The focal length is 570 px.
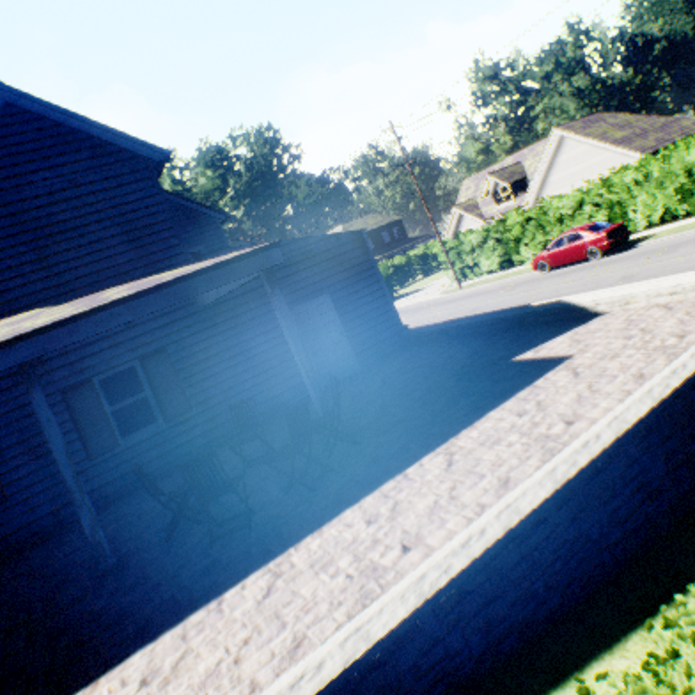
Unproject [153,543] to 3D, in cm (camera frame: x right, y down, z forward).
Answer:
(-285, 280, 859)

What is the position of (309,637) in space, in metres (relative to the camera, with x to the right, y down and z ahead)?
(-0.31, 2.26, 4.81)

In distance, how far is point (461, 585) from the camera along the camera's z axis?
437 cm

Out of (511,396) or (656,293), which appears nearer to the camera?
(511,396)

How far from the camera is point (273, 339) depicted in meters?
14.6

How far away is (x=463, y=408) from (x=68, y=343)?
5721 mm

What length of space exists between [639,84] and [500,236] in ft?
189

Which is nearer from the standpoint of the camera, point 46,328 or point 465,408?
point 46,328

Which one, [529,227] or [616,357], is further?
[529,227]

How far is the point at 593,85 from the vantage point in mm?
77191

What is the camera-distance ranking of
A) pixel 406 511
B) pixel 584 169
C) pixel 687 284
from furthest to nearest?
pixel 584 169
pixel 687 284
pixel 406 511

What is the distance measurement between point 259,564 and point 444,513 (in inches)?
83.2

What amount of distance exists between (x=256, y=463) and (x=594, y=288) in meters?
15.5

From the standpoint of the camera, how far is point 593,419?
651 centimetres

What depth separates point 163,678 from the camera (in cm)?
511

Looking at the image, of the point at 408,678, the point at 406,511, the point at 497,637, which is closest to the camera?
the point at 408,678

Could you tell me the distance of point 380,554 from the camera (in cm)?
561

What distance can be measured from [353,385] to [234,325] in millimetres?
3314

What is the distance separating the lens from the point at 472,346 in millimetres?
12466

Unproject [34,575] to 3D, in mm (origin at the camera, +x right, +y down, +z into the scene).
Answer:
(-5053, 3607, 9460)

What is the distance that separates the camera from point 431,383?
10.8m

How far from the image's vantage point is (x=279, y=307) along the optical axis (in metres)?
9.59

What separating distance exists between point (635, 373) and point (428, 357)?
6248 millimetres
